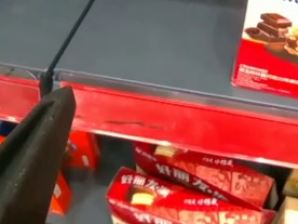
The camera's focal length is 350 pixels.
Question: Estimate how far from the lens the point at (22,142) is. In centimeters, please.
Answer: 9.7

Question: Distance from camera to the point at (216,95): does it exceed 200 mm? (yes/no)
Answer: yes

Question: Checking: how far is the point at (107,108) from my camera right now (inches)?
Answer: 11.9

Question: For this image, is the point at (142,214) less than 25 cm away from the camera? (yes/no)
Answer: no

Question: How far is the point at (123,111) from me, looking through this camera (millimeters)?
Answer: 299

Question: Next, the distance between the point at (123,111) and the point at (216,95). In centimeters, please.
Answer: 7.8

